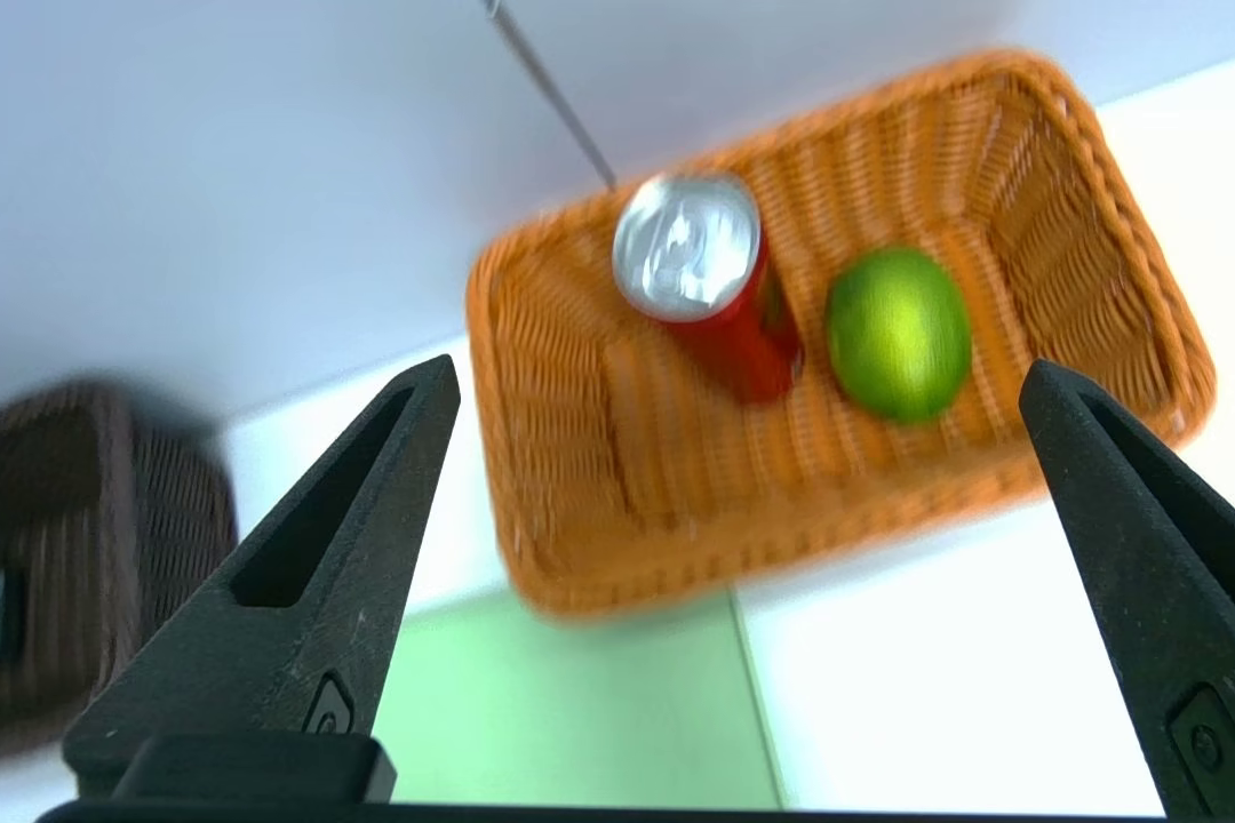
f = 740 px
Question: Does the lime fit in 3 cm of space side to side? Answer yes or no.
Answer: no

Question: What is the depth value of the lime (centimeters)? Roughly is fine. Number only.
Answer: 32

